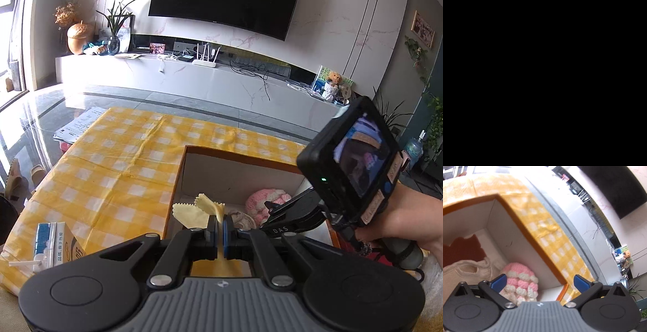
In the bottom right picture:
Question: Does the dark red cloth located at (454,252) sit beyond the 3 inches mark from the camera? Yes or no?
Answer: Yes

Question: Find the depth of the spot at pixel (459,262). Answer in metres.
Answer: Roughly 0.123 metres from the viewpoint.

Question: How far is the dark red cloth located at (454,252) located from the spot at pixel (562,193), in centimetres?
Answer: I get 161.7 centimetres.

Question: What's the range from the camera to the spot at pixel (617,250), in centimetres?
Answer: I'd say 146.5 centimetres.

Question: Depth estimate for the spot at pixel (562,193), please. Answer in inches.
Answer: Estimated at 56.5 inches.

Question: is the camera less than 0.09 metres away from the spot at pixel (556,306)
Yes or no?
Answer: Yes

